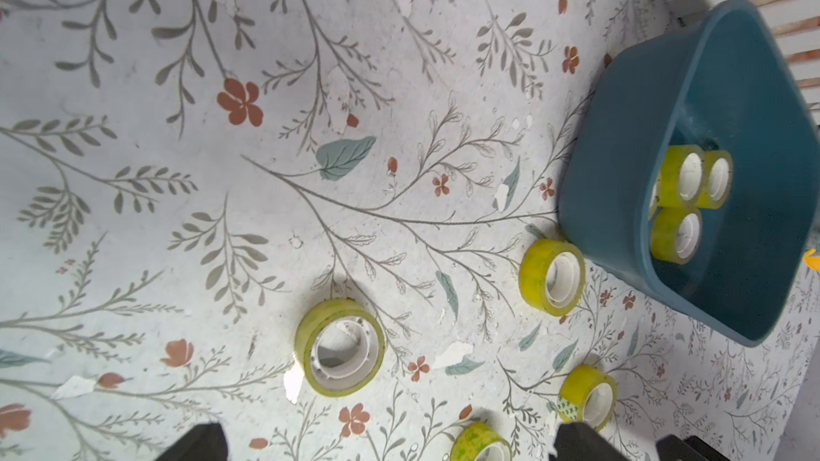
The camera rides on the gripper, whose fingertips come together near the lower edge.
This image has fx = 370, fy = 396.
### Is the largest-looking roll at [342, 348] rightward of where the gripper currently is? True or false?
false

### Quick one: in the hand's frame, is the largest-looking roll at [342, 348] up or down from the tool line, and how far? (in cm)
Down: 5.2 cm.

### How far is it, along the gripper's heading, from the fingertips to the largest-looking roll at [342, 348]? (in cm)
8.9 cm.

